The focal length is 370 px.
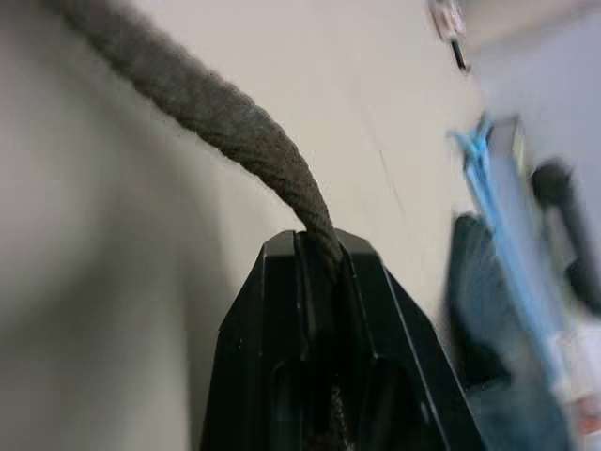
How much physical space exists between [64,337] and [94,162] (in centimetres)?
3.8

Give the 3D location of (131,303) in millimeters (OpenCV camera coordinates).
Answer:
(-37, 17, 82)

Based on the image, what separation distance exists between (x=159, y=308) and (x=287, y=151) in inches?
1.85

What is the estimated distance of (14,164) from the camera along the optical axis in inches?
2.88

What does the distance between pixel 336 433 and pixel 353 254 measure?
33mm

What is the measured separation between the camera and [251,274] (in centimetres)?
6.8

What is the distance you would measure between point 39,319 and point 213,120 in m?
0.051

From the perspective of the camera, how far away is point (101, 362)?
74 millimetres

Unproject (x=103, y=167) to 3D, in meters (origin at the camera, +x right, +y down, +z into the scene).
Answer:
(-0.044, -0.013, 0.084)

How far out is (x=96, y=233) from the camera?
0.081 m

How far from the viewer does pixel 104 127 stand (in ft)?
0.276

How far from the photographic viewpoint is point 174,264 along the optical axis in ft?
0.302

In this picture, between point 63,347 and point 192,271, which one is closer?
point 63,347

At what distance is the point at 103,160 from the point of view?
0.275ft

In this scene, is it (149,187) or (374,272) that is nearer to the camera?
(374,272)

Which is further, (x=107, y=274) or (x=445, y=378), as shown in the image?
(x=107, y=274)

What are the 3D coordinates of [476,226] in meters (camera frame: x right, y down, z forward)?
(0.153, 0.002, 0.317)

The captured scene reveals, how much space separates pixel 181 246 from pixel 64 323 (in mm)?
31

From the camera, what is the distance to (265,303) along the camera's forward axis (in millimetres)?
63

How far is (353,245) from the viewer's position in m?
0.073
